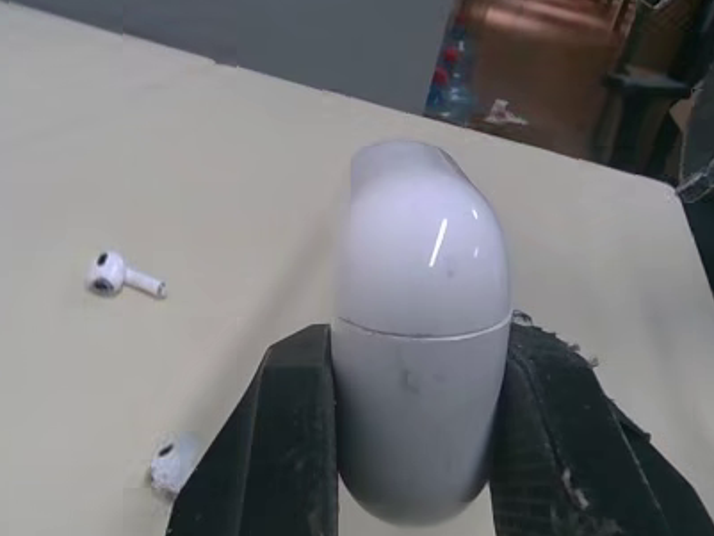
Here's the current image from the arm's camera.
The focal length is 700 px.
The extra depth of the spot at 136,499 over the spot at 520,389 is 0.116 meters.
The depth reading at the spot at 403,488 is 0.077 meters.
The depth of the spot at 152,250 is 0.307 meters.
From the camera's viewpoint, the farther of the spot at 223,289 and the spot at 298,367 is the spot at 223,289.
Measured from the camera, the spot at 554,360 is 0.078 meters away.
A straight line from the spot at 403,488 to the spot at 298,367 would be 0.018 meters long.
